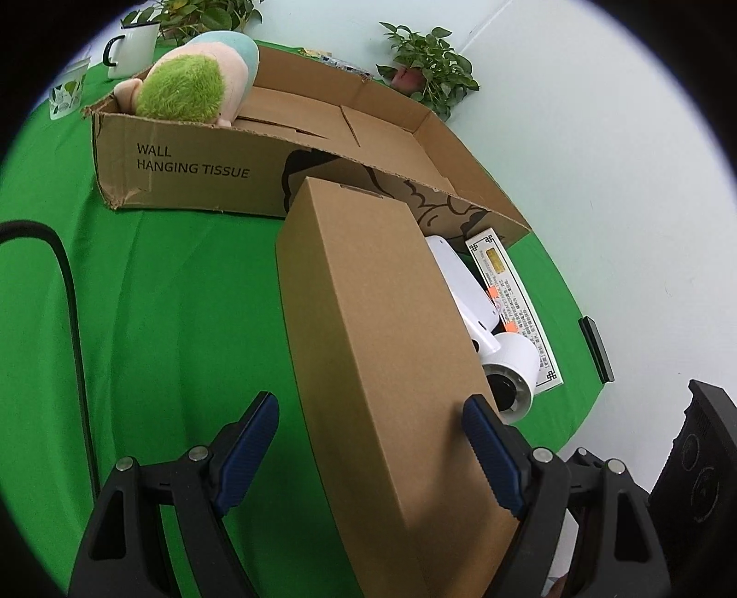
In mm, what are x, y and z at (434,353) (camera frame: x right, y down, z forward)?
(31, 17, 134)

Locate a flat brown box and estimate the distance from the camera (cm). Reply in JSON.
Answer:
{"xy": [369, 331], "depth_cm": 12.5}

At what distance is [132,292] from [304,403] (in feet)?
0.428

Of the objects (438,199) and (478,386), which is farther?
(438,199)

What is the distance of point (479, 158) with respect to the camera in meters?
0.845

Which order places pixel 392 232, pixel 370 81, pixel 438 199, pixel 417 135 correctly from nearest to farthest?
pixel 392 232 < pixel 438 199 < pixel 370 81 < pixel 417 135

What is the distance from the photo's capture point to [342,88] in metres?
0.380

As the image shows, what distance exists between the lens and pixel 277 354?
163 mm

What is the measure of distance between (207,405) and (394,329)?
0.353ft

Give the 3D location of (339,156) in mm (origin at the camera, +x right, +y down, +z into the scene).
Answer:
(-22, -116, 175)

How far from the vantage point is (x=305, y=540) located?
0.114m

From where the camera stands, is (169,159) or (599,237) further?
(599,237)

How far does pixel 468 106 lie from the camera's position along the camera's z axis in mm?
847

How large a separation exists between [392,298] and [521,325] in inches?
7.14

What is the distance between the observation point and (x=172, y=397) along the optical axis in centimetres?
11.9

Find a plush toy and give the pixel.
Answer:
[189, 88]

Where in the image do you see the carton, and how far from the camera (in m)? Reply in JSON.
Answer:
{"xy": [194, 170], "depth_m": 0.143}

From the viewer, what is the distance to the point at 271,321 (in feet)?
0.561

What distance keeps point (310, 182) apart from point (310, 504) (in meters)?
0.194

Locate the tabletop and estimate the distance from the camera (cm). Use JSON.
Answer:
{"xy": [161, 299], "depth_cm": 13.7}

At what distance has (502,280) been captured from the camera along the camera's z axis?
0.874 feet
